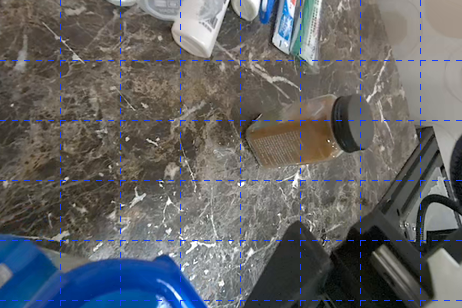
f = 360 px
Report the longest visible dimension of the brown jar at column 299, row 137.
4.4 inches
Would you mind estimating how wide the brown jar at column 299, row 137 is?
2.0 inches
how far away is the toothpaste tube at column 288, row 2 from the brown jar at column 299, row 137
6.7 inches
